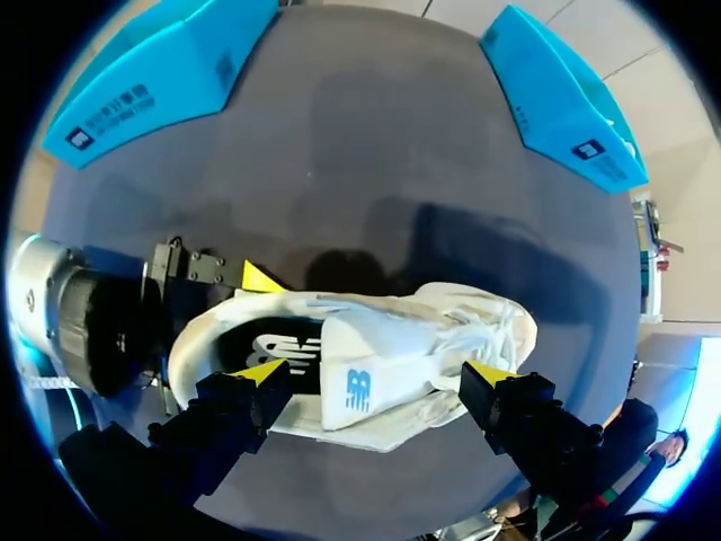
The surface at (370, 109) sits 21.8 cm from the camera.
The surface at (390, 205) sits 21.8 cm from the camera.
The surface at (531, 112) sits 23.1 cm from the camera.
The surface at (466, 388) sits 9.5 cm from the camera.
The surface at (411, 237) sits 22.2 cm from the camera.
